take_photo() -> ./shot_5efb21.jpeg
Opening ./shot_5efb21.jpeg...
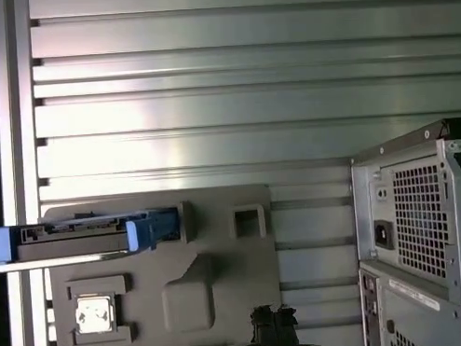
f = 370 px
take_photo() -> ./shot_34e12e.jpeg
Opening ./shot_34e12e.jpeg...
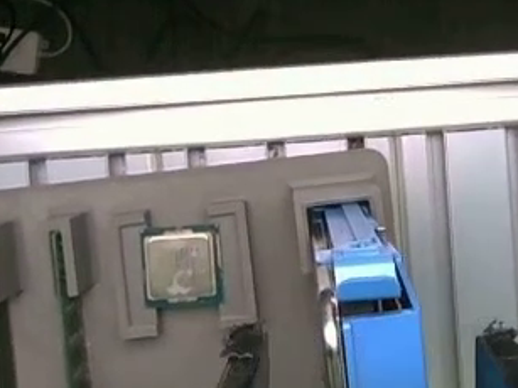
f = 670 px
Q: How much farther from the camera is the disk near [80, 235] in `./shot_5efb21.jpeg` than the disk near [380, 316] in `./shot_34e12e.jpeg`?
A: 32 millimetres
